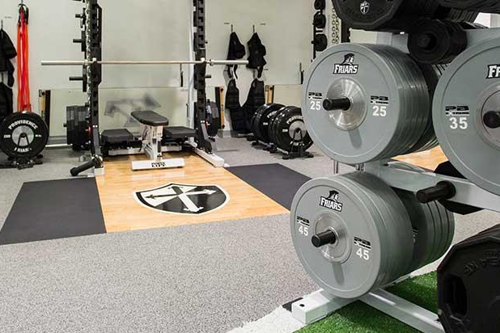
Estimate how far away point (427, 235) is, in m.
1.907
